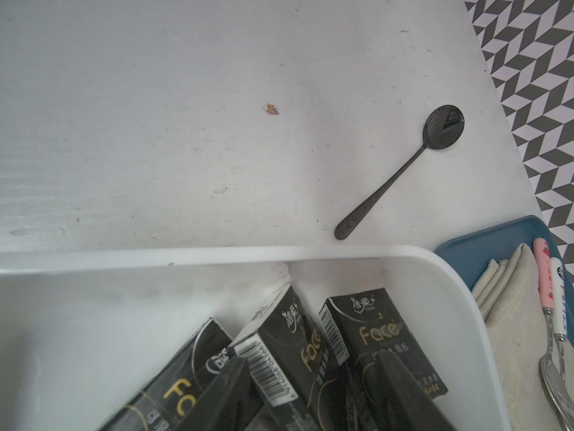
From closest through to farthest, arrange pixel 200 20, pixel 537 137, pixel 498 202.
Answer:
pixel 200 20, pixel 498 202, pixel 537 137

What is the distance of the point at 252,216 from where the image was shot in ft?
0.54

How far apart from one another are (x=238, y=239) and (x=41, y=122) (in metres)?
0.12

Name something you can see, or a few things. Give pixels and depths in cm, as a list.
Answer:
- pocket tissues (378,336): 11.5 cm

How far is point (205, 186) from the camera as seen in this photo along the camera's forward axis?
6.22 inches

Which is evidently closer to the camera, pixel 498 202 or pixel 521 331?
pixel 521 331

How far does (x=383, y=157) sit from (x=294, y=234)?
122mm

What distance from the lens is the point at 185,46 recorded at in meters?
0.18

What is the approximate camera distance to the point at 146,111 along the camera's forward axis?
0.518ft

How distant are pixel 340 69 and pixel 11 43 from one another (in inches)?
9.17

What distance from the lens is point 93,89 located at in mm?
150

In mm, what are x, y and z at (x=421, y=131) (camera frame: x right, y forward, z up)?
(148, 263, 85)

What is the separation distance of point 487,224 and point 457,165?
0.07 m

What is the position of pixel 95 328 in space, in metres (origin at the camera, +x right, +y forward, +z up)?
(-0.089, 0.112, -0.049)

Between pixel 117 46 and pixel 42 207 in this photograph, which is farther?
pixel 117 46

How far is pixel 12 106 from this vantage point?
13.2 centimetres

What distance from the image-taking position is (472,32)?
15.30 inches

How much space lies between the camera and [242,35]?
0.672 ft
